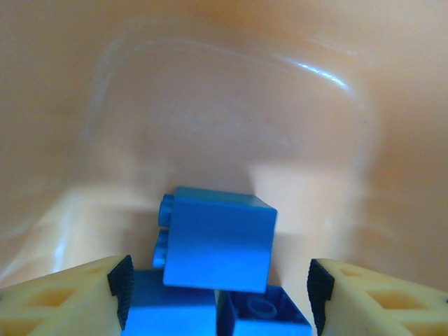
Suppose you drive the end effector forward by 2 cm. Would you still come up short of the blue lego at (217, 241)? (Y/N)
N

